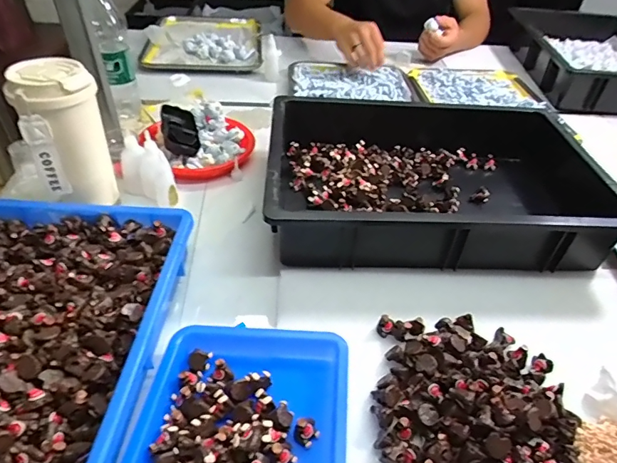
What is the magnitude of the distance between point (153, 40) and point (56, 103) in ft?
2.065

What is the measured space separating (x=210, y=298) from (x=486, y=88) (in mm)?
771

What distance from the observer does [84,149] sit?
0.550 m

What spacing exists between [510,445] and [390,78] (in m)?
0.816

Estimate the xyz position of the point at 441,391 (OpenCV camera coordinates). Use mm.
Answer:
(121, 145, 395)

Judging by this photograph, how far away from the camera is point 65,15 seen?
1.916 ft

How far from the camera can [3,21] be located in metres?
1.467

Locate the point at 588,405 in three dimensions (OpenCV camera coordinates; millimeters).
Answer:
(267, 166, 408)

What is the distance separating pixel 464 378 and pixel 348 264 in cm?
18.6

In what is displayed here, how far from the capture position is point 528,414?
0.383 m

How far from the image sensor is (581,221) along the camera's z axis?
495 mm

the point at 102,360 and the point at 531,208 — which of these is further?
the point at 531,208

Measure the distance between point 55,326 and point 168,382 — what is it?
0.117 meters

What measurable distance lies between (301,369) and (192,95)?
626 millimetres

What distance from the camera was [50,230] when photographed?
1.713 ft

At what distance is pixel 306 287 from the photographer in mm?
515

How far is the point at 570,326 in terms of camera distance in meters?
0.488

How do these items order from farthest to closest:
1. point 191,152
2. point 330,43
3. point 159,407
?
point 330,43 > point 191,152 > point 159,407

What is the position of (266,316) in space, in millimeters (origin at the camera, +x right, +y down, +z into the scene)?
(-46, 94, 490)

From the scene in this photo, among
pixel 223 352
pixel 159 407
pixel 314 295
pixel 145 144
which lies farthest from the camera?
pixel 145 144

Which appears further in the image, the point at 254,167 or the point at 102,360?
the point at 254,167

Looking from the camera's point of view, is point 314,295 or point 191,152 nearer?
point 314,295

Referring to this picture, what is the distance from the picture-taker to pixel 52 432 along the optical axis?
1.143 feet
